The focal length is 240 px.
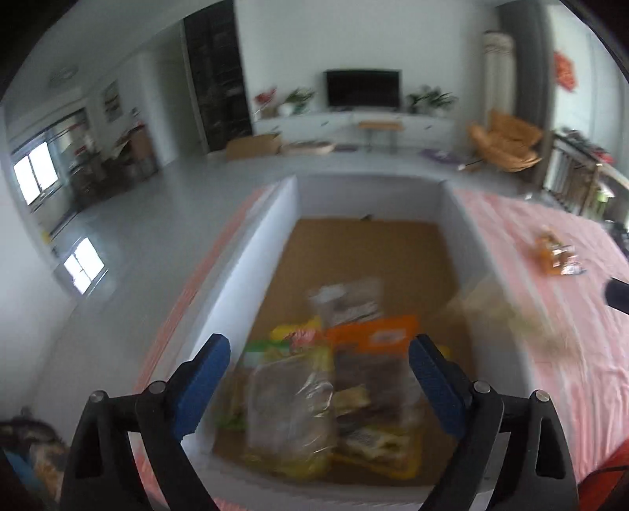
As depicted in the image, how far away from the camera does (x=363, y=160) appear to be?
210.2 centimetres

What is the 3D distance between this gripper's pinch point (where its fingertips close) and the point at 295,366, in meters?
0.070

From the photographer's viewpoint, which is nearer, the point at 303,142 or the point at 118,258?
the point at 118,258

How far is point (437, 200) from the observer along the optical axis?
0.386 m

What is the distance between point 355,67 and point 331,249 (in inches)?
108.93

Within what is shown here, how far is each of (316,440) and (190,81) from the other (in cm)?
369.4

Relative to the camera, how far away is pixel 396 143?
7.687 ft

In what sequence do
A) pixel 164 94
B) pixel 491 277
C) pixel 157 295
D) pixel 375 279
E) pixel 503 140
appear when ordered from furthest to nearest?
pixel 164 94
pixel 503 140
pixel 157 295
pixel 375 279
pixel 491 277

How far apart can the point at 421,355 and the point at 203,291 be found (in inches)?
12.38

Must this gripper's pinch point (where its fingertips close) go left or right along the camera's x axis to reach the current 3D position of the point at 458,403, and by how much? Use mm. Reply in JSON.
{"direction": "right", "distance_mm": 47}

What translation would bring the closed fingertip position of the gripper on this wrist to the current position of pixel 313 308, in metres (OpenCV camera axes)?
(-0.004, 0.012, 0.168)

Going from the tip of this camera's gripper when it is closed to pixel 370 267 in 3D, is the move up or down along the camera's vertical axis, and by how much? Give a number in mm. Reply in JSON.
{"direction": "up", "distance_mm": 39}

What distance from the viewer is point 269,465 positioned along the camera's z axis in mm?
155

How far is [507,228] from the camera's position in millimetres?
421

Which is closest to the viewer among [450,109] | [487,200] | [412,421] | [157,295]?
[412,421]

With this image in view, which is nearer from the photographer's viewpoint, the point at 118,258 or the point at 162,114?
the point at 118,258

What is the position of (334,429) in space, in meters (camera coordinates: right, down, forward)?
(0.014, 0.132, 0.170)

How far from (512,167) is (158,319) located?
103.31 inches

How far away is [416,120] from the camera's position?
2.127 metres

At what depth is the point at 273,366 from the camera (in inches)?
7.33

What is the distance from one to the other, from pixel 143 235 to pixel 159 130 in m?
2.485

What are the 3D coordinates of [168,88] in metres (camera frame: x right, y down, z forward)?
(-2.508, -3.081, 2.617)

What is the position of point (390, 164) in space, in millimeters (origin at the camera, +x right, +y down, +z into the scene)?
(666, -961, 1985)

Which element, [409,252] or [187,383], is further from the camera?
[409,252]

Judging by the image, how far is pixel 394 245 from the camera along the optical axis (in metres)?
0.388

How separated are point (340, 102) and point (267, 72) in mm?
988

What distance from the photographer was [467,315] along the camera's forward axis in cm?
27.1
